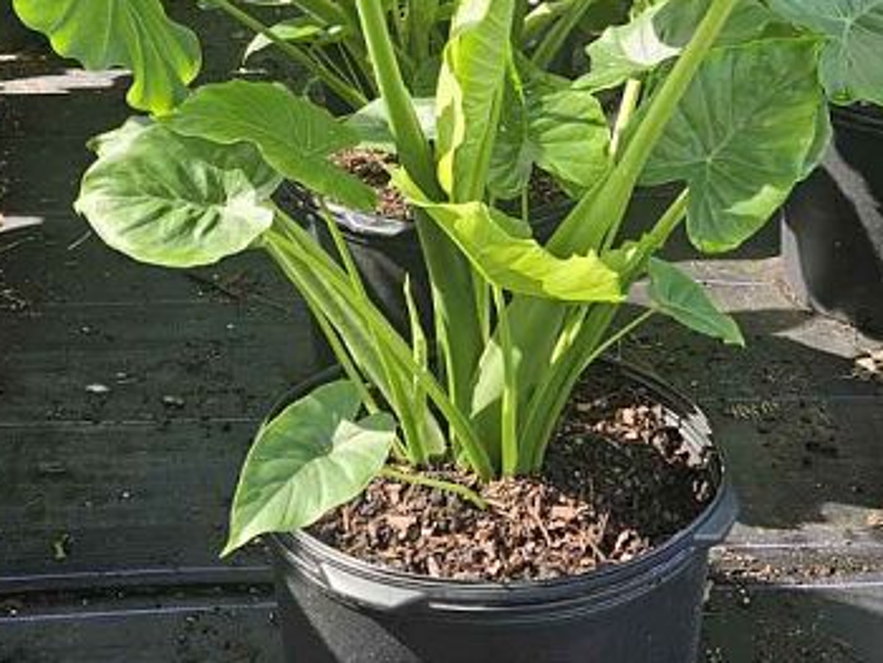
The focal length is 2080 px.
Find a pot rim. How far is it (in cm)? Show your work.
Pixel: (543, 588)
Edges: (306, 573), (730, 482)
Span in the image = √((730 - 306)² + (573 - 482)²) = 434 px
Actual span ≈ 32.1 cm
Depth = focal length · actual span / span in the image = 2080 · 32.1 / 434 = 153.8 cm
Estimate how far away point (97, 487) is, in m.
2.207
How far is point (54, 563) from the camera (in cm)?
207.2
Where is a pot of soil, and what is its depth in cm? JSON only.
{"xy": [505, 659], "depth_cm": 155.0}
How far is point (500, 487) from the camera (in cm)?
166.4
